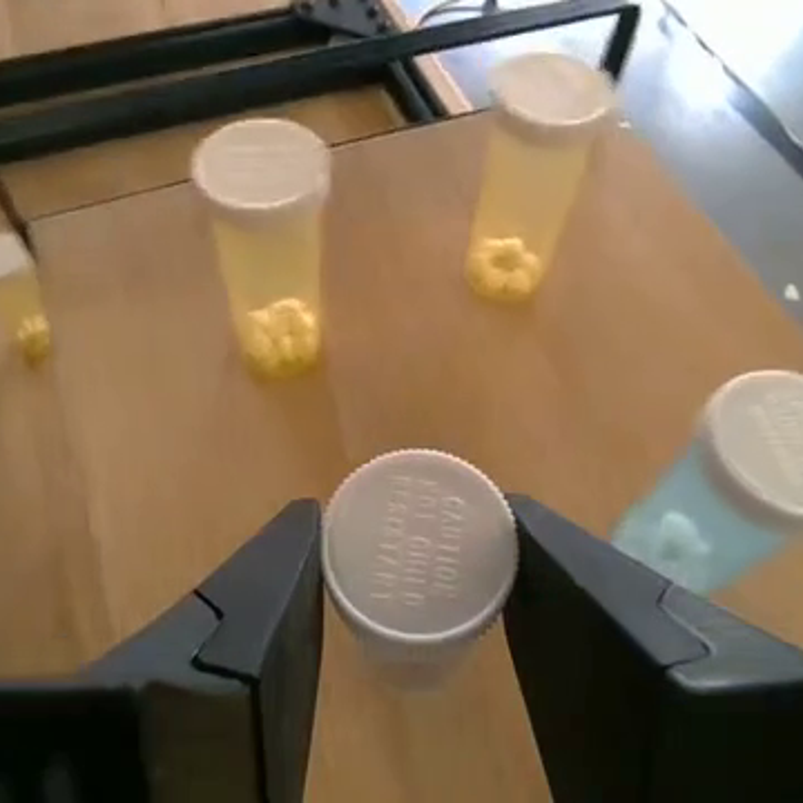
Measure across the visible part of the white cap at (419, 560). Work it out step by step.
True span: about 2.5 cm
Opposite edges: (419, 449), (419, 652)
Span in pixels = 652 - 449 = 203 px
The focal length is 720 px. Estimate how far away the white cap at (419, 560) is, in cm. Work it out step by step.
Distance from the camera = focal length * true span / span in pixels = 720 * 2.5 / 203 = 8.9 cm
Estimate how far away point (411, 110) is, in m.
0.449
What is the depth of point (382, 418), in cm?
18.0
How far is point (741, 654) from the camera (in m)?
0.061
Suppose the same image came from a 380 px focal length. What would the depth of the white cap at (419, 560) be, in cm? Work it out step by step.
Distance from the camera = focal length * true span / span in pixels = 380 * 2.5 / 203 = 4.7 cm
